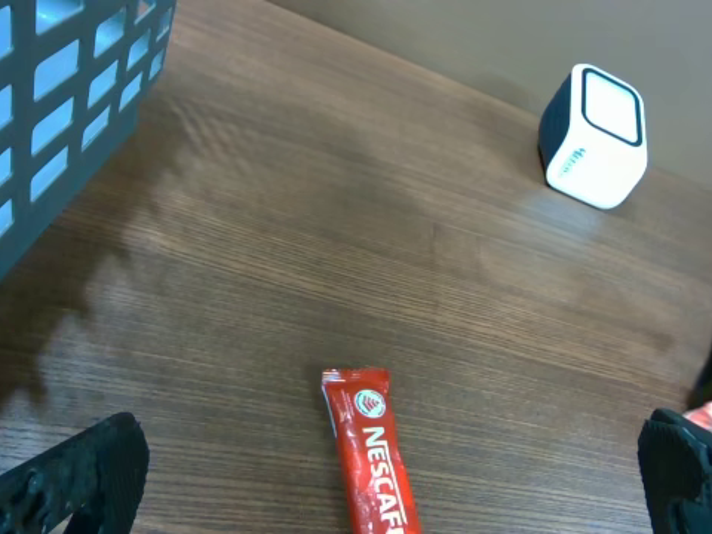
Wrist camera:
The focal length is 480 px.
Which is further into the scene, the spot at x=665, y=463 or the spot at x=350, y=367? the spot at x=350, y=367
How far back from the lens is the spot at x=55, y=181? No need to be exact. 20cm
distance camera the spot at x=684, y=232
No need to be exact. 51cm
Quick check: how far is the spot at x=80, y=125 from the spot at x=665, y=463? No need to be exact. 22cm
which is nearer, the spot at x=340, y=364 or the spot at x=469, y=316 the spot at x=340, y=364
